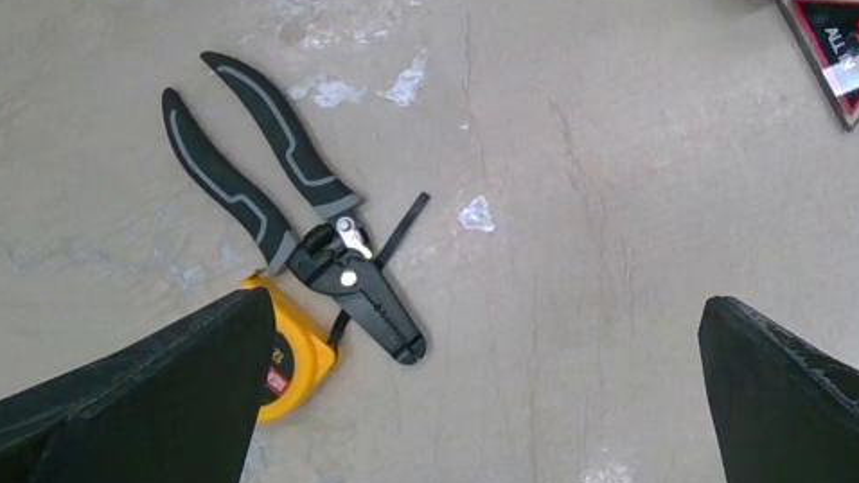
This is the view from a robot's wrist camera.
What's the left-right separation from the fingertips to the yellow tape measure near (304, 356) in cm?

It's 9.2 centimeters to the left.

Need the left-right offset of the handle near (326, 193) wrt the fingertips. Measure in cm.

Probably 8.5 centimeters to the left.

